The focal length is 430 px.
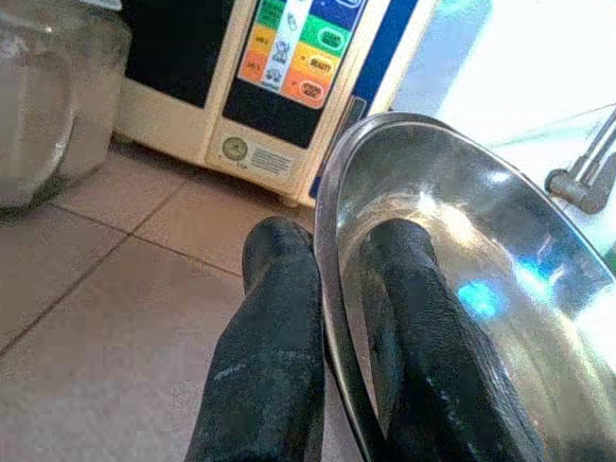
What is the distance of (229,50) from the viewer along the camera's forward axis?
31.1cm

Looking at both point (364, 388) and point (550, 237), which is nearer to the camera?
point (364, 388)

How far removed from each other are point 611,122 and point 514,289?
1.274 feet

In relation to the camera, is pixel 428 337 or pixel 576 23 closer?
pixel 428 337

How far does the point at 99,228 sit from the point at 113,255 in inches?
1.08

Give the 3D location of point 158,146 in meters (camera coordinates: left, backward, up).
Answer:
(0.120, -0.342, 0.068)

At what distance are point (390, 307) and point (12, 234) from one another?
0.751 feet

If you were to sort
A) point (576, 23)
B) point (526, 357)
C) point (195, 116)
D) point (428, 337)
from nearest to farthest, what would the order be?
point (428, 337) < point (526, 357) < point (195, 116) < point (576, 23)

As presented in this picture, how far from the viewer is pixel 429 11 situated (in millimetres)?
302

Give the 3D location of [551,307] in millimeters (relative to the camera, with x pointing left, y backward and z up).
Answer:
(-116, -201, -37)

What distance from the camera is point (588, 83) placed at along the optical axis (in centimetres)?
47.2

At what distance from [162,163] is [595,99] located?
445 mm

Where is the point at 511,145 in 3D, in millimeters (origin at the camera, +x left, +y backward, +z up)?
(-243, -504, 102)

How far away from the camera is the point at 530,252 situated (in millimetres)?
206

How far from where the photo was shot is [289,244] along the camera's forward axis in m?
0.091

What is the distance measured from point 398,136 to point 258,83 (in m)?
0.195

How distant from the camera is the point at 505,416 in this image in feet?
0.179

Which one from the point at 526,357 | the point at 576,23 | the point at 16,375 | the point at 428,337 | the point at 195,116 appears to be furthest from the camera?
the point at 576,23

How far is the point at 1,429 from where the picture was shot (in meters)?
0.141

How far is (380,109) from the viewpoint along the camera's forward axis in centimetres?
33.2

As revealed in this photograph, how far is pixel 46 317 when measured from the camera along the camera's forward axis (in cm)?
18.7

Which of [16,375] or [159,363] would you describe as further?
[159,363]

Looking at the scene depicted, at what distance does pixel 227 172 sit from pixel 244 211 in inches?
1.39
